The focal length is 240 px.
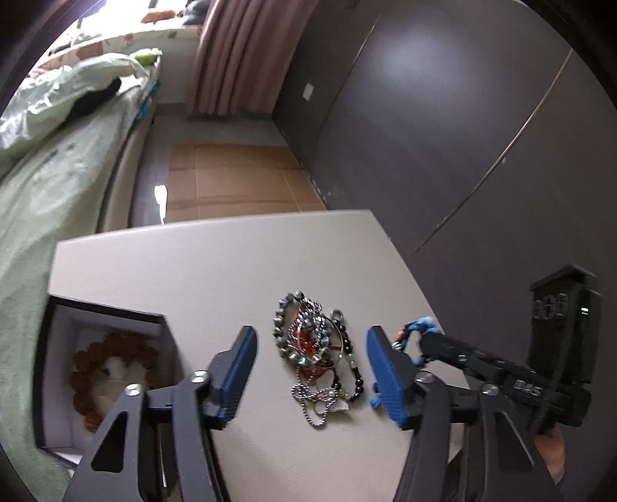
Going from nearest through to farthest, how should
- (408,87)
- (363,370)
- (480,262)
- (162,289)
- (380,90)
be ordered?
(162,289) < (363,370) < (480,262) < (408,87) < (380,90)

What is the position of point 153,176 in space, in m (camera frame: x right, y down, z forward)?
(-0.677, -0.395, 0.804)

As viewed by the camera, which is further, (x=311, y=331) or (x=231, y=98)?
(x=231, y=98)

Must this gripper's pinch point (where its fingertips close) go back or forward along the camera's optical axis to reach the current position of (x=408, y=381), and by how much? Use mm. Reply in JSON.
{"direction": "back", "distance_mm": 60}

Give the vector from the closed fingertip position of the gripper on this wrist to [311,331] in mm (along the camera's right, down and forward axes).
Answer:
(1, 21, 73)

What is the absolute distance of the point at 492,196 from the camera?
0.43 metres

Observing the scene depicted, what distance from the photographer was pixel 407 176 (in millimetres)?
652

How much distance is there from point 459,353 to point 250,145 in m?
1.32

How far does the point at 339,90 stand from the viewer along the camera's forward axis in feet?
2.69

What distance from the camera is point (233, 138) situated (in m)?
1.14

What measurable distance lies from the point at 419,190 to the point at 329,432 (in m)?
0.66

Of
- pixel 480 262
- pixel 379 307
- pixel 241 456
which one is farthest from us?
pixel 480 262

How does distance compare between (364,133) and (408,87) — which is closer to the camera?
(408,87)

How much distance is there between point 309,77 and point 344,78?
1.086 feet

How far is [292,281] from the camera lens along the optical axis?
23.9cm

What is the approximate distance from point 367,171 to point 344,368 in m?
0.75

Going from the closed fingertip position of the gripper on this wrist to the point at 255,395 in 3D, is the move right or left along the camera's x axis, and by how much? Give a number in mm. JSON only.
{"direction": "left", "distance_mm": 43}

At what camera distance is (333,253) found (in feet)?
0.92

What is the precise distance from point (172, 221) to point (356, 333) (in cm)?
76.6

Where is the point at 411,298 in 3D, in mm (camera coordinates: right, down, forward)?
(127, 38, 282)

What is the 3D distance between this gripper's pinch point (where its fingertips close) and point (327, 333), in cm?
7.7

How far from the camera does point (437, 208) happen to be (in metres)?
0.58

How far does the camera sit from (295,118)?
1160mm

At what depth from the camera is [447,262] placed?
579 mm

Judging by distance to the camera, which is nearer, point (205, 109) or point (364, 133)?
point (364, 133)

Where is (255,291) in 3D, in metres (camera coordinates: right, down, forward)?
(-0.052, 0.021, 0.219)

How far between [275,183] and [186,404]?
1.06 meters
